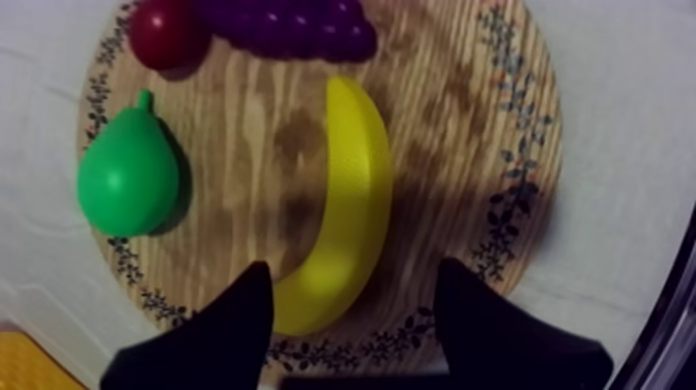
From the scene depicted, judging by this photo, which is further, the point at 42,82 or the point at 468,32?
the point at 42,82

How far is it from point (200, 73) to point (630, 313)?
32.9 cm

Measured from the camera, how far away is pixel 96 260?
0.277 metres

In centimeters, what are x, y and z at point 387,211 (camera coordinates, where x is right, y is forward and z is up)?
(2.1, 20.5, -0.7)

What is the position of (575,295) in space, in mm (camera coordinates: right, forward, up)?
(141, 214, -60)

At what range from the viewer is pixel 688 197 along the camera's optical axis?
19.2cm

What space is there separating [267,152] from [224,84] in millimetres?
56

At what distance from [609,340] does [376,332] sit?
158mm

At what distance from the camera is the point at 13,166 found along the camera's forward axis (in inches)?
11.45

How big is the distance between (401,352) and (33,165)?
34.9 cm

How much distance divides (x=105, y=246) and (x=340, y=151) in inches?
7.73

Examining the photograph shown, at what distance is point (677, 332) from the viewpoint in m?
0.198

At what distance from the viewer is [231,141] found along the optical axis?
0.811 ft

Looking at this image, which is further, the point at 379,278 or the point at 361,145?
the point at 379,278

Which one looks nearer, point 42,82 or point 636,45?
point 636,45

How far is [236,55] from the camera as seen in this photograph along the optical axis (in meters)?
0.243

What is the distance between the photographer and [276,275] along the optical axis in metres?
0.247

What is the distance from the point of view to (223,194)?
250mm

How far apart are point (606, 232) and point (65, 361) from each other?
0.474 meters

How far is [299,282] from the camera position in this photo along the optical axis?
213 millimetres

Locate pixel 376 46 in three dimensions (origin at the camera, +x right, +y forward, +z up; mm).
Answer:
(17, 220, 88)
